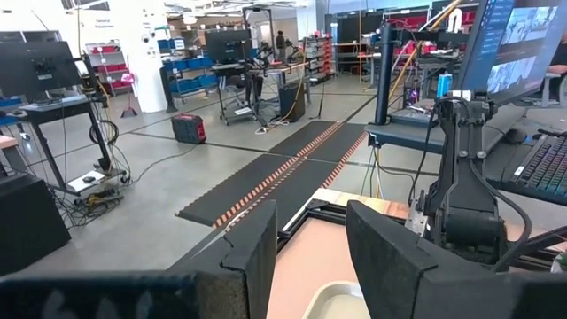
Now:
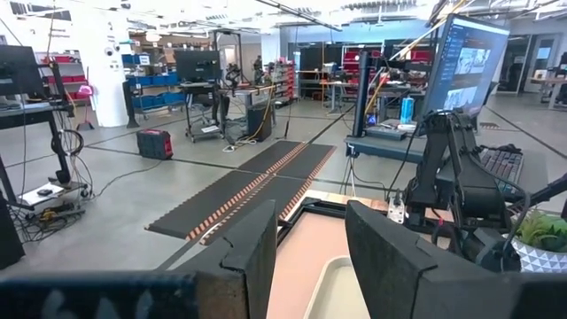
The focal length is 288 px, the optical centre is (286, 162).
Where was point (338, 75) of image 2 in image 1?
[378, 46]
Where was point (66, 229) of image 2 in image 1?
[106, 214]
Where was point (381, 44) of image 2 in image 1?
[428, 7]
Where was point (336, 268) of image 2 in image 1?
[329, 296]
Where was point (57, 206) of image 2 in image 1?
[100, 192]
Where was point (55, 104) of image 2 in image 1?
[90, 95]
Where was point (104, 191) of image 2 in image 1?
[142, 177]
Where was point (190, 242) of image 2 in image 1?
[216, 230]
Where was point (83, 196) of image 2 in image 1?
[123, 182]
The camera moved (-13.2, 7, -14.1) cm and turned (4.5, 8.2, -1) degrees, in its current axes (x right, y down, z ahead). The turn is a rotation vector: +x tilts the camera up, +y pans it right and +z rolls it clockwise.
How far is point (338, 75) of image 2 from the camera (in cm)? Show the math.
Match in image 1: (378, 46)
Lens distortion: small
With the camera's turn undone = (378, 46) rotated by (-4.5, -8.2, 1) degrees = (334, 76)
Parallax in x = 334 - 338 = -4 px, too small to triangulate
Depth by eye ≈ 724.8 cm
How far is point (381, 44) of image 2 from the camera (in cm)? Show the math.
Match in image 1: (428, 7)
Lens distortion: small
With the camera's turn undone = (428, 7) rotated by (-4.5, -8.2, 1) degrees = (378, 45)
Parallax in x = 378 - 381 = -3 px, too small to triangulate
Depth by eye ≈ 692.2 cm
